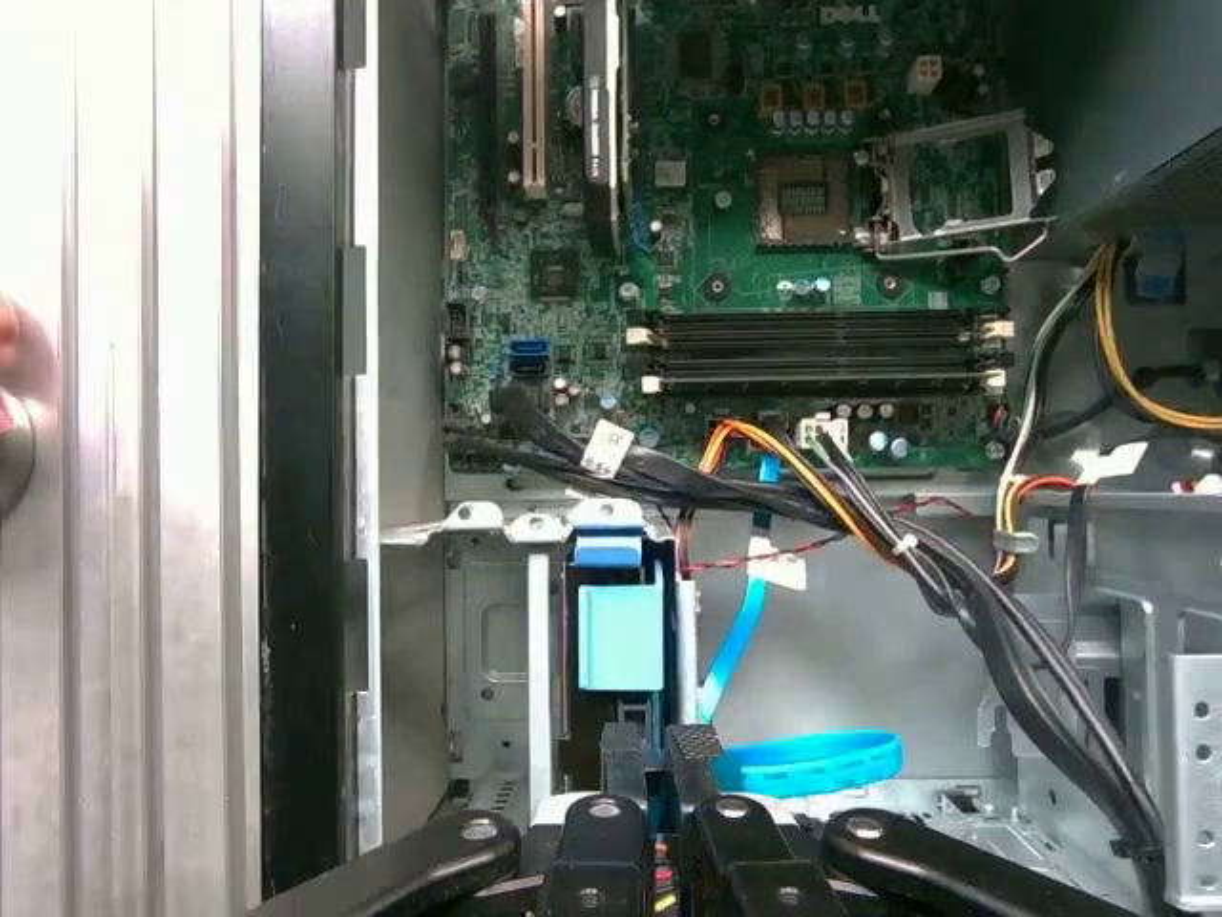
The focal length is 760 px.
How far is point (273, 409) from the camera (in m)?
0.18
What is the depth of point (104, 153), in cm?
36.7
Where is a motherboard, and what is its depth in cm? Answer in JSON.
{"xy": [728, 209], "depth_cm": 33.2}
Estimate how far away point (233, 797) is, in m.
0.35
